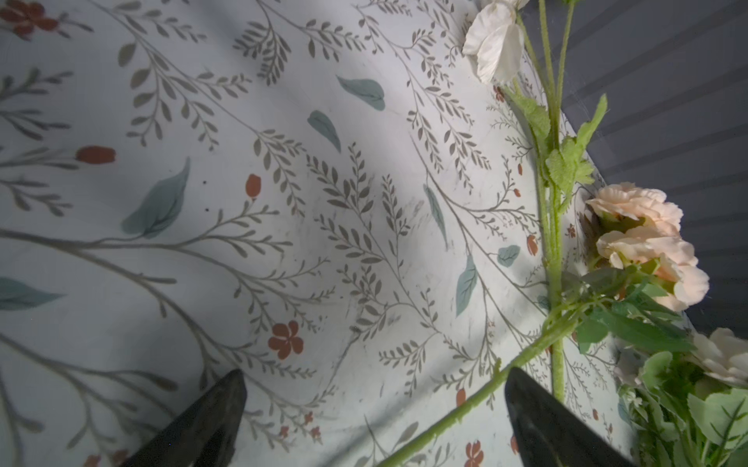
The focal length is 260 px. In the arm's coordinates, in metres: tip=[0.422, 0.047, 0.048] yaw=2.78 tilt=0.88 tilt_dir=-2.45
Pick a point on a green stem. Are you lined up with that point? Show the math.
Green stem: pixel (466, 400)
Going straight down, the gripper lands at: (340, 366)
Offset right in the picture ~ 0.080 m
Offset up in the picture ~ -0.024 m
Picture right, in the arm's axes = (cos(yaw), sin(yaw)) = (cos(2.78), sin(2.78)) = (-0.935, 0.354)
Picture up, in the arm's axes = (-sin(yaw), cos(yaw)) = (-0.354, -0.935)
Move = offset right * picture right + offset up * picture up = 0.080 * (-0.935, 0.354) + (-0.024) * (-0.354, -0.935) = (-0.066, 0.051) m
Target = tip + move = (0.422, 0.047) + (-0.066, 0.051) = (0.356, 0.098) m
Length of the move = sqrt((-0.066)**2 + 0.051**2) = 0.083 m
Lined up (within 0.02 m)? 0.083 >= 0.02, so no
